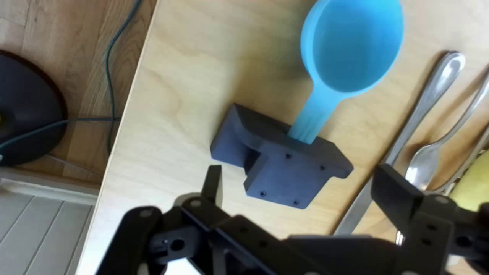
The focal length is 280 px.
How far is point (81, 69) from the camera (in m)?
0.859
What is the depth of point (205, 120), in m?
0.205
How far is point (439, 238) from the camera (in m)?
0.085
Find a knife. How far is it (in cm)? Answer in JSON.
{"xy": [424, 107], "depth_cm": 25.4}
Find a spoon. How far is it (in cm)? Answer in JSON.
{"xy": [424, 164], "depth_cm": 27.5}
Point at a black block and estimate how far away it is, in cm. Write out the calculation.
Pixel: (288, 179)
Edge pixels: (214, 138), (325, 183)
Span in the image = √((325 − 214)² + (183 − 138)²) = 120 px
Real span ≈ 8.6 cm
Depth = focal length × real span / span in the image = 280 × 8.6 / 120 = 20.1 cm
